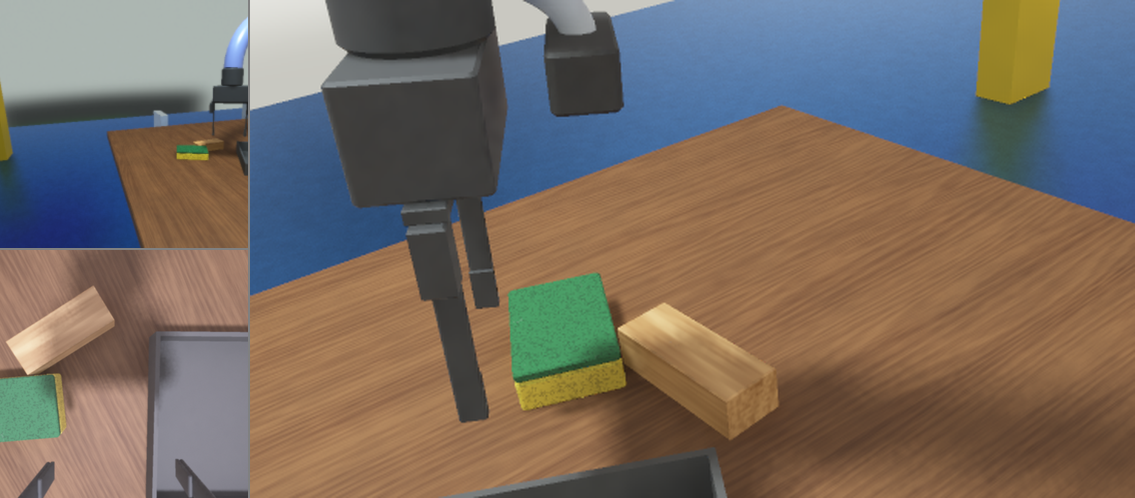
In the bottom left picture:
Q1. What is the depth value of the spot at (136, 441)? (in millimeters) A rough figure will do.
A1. 201

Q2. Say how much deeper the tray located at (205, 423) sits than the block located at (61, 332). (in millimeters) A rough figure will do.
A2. 36

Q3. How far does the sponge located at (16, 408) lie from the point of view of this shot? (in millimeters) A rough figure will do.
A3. 166

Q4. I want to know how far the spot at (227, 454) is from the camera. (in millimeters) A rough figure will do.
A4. 203

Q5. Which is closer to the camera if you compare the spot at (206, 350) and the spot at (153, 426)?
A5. spot at (153, 426)

